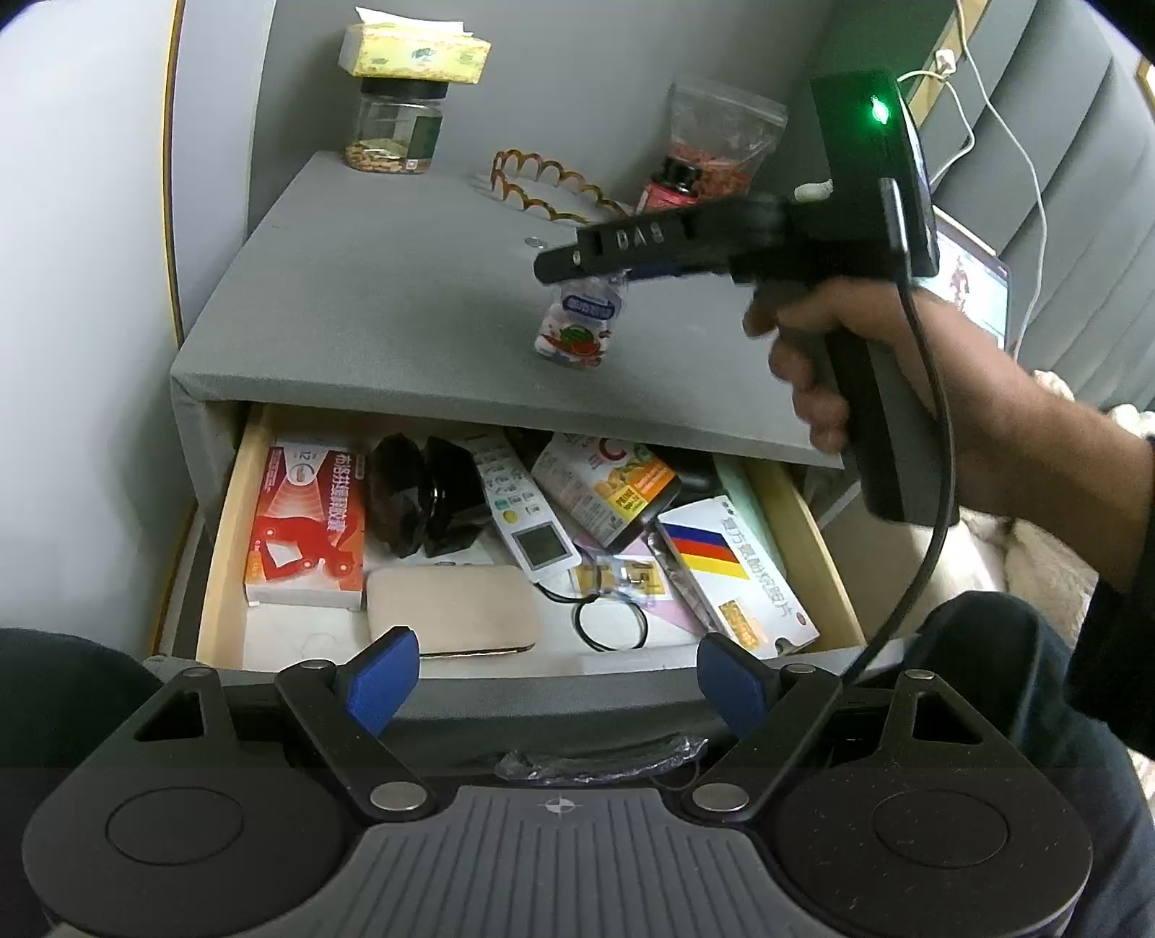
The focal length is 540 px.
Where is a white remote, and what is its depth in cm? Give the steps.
Position in the image: (527, 522)
Edges: (473, 437), (556, 571)
Size in the image = √((556 − 473)² + (571 − 437)²) = 158 px
True size ≈ 11.4 cm
Depth = focal length × true size ÷ size in the image = 540 × 11.4 ÷ 158 = 39.0 cm
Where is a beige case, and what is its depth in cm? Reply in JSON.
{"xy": [459, 610], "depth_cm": 32.4}
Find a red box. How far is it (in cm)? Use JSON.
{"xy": [307, 545], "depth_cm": 29.0}
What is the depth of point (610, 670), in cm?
33.6
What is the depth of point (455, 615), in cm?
32.2
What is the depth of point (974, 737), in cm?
6.3
